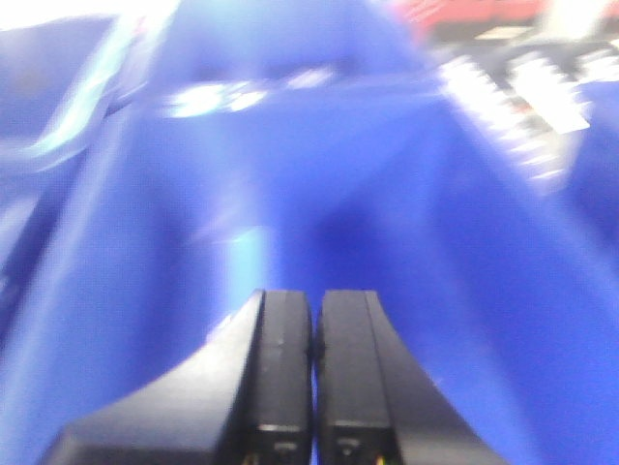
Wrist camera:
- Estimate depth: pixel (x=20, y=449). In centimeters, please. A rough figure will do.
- 21 cm
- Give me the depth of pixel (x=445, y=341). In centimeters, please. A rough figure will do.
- 43 cm
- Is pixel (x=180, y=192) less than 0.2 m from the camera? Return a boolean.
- false
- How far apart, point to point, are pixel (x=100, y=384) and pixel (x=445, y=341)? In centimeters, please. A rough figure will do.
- 29 cm
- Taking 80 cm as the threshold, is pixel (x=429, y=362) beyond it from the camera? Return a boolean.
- false
